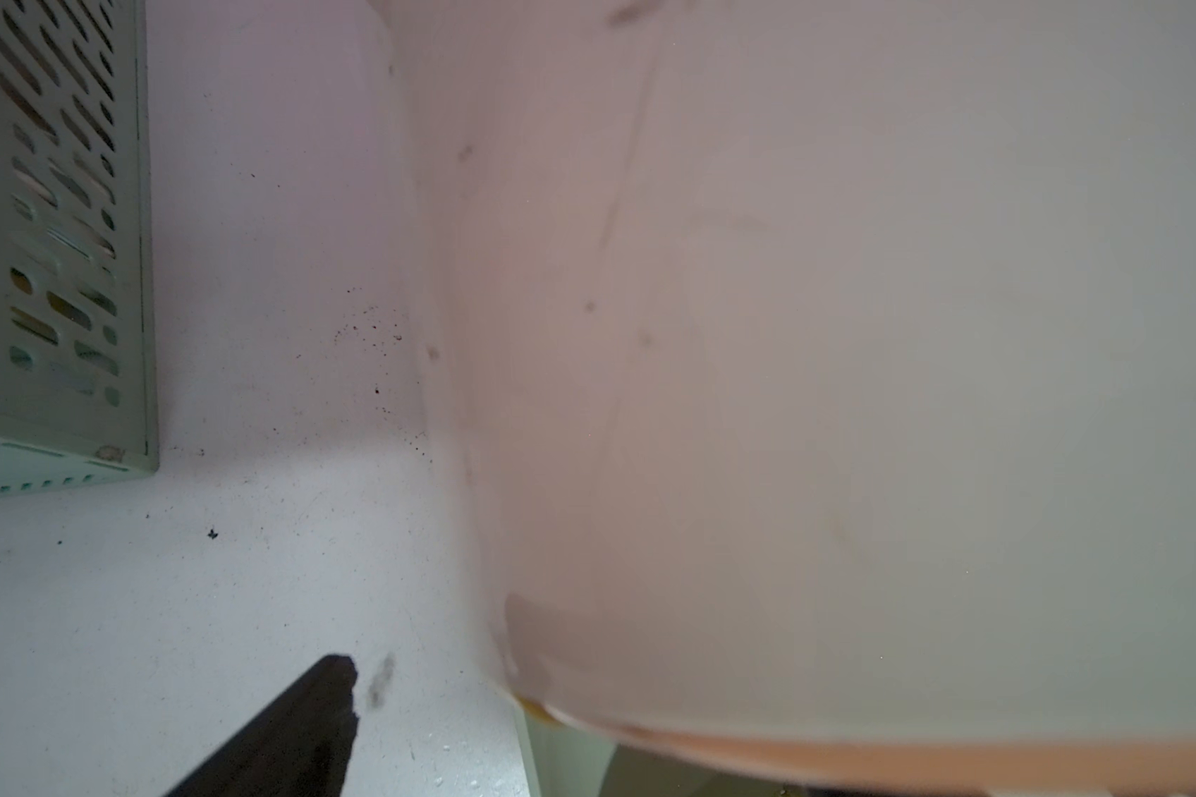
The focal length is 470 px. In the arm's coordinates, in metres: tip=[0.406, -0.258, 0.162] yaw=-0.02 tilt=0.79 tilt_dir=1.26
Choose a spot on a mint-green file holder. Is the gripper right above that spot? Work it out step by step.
Mint-green file holder: at (52, 257)
Where the gripper would land: (487, 611)
Offset right in the picture ~ -0.162 m
Offset up in the picture ~ 0.117 m
Picture right, in the arm's axes = (cos(yaw), sin(yaw)) = (cos(-0.02), sin(-0.02)) = (1.000, -0.020)
Picture up, in the arm's axes = (-sin(yaw), cos(yaw)) = (0.020, 1.000)
Move = offset right * picture right + offset up * picture up = -0.162 * (1.000, -0.020) + 0.117 * (0.020, 1.000) = (-0.160, 0.120) m
New position = tip + move = (0.406, -0.258) + (-0.160, 0.120) = (0.246, -0.138) m
Distance to move = sqrt((-0.160)**2 + 0.120**2) = 0.200 m
Lined up (within 0.02 m)? 0.200 >= 0.02, so no
